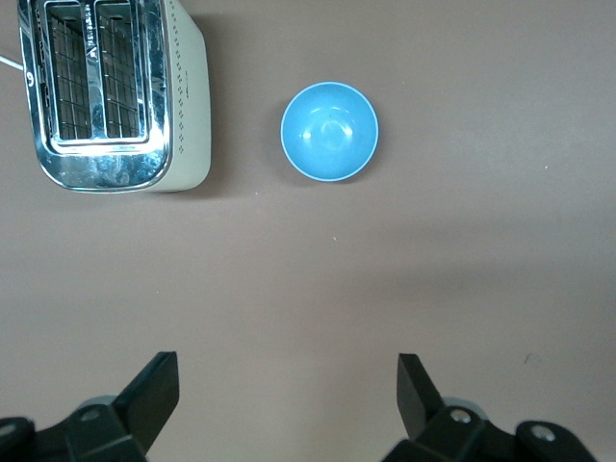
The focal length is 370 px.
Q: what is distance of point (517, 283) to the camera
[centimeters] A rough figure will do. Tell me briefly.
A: Close to 59cm.
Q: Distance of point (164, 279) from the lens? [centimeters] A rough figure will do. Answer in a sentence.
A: I'd say 60cm.
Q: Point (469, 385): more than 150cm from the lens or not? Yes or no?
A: No.
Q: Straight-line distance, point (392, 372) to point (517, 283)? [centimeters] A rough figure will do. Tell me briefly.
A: approx 25cm
